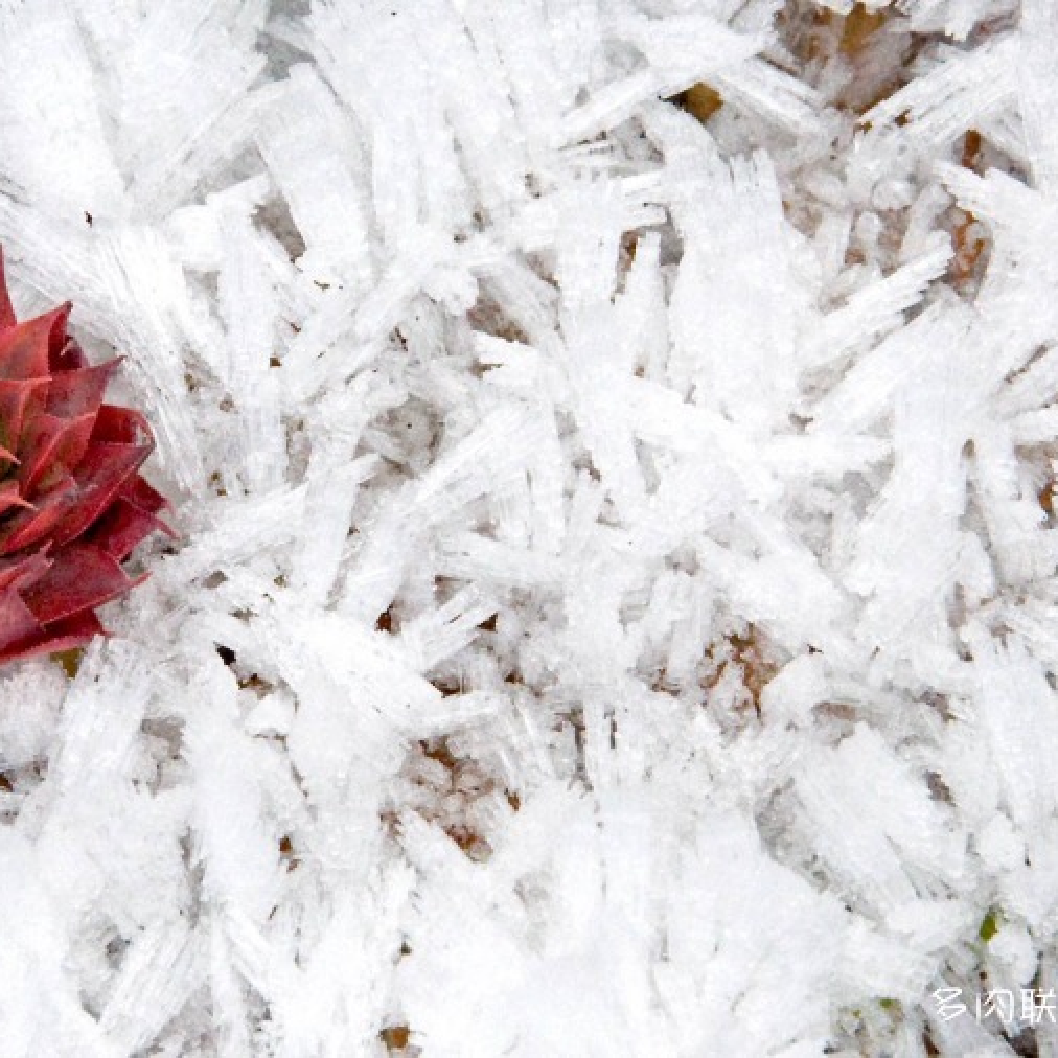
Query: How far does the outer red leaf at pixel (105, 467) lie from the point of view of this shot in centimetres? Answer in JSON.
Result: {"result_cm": 32.0}
